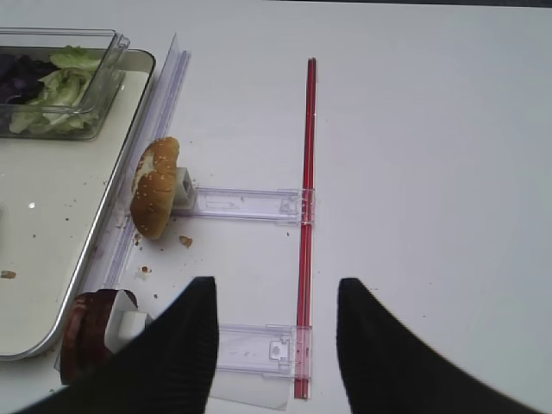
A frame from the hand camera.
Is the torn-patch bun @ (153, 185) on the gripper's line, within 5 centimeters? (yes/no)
no

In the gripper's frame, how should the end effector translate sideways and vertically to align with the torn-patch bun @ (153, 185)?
To center the torn-patch bun @ (153, 185) on the tool axis, the gripper moves 9.7 centimeters left and 4.2 centimeters down.

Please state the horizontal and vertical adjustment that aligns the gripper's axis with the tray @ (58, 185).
The alignment correction needed for the tray @ (58, 185) in the end effector's frame is 21.6 centimeters left and 7.2 centimeters down.

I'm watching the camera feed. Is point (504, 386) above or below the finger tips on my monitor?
Point (504, 386) appears below the finger tips in the photo.

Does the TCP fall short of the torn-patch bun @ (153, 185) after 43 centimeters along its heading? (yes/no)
no

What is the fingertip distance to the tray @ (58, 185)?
The fingertips are 37.4 centimeters from the tray @ (58, 185).

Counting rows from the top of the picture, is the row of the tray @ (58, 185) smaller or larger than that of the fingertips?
The row number is smaller for the tray @ (58, 185).

